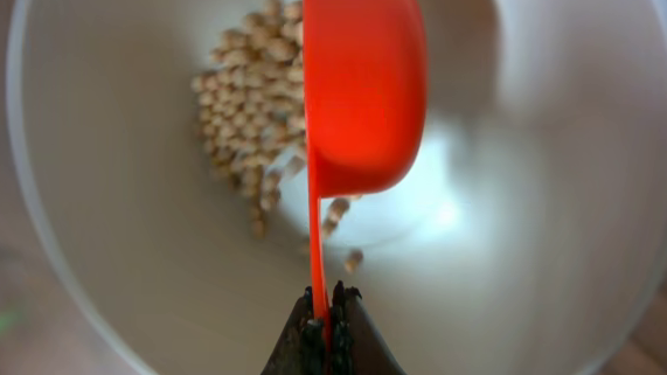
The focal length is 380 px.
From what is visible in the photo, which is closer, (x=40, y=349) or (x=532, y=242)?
(x=532, y=242)

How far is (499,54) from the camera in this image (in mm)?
117

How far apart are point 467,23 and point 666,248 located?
0.080m

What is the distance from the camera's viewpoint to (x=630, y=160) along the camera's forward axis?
79 mm

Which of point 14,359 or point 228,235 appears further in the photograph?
point 14,359

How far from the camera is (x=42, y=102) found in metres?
0.109

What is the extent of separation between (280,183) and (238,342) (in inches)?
2.48

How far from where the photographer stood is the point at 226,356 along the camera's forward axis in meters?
0.135

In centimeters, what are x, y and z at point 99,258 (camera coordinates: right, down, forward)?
(-8.1, 2.5, 12.7)

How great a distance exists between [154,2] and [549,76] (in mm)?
118

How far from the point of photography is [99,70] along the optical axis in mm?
119

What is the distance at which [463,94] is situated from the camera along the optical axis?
131 millimetres

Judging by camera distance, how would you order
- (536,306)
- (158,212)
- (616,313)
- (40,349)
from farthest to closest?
(40,349) → (158,212) → (536,306) → (616,313)

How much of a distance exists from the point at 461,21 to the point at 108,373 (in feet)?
1.125

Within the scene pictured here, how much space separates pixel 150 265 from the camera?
0.139 metres

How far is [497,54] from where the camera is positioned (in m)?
0.118

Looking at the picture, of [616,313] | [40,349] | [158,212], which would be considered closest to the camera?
[616,313]

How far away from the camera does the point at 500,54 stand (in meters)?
0.117

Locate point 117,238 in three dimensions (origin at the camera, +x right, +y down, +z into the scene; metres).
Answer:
(-0.078, 0.019, 0.133)

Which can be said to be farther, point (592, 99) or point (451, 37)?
point (451, 37)

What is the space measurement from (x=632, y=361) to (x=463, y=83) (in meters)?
0.164

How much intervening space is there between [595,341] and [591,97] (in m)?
0.053

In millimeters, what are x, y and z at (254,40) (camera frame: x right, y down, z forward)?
(-29, -54, 138)
